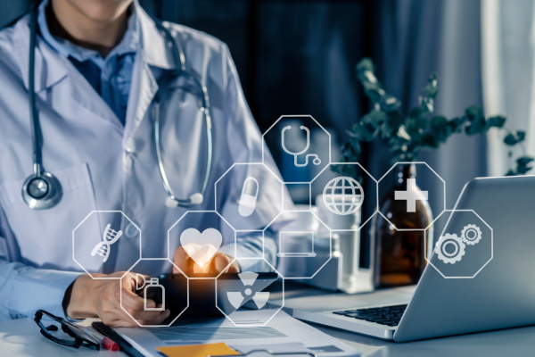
- straight-line distance the stethoscope chest piece at (42, 191) to the surface at (530, 277): 63.7 cm
- the tablet device at (210, 293) camera depth: 84.7 cm
- the amber glass bottle at (398, 243) depth beyond the eyeglasses at (68, 330): 27.1 cm
- farthest of the stethoscope at (51, 186) and the laptop keyboard at (376, 314): The stethoscope
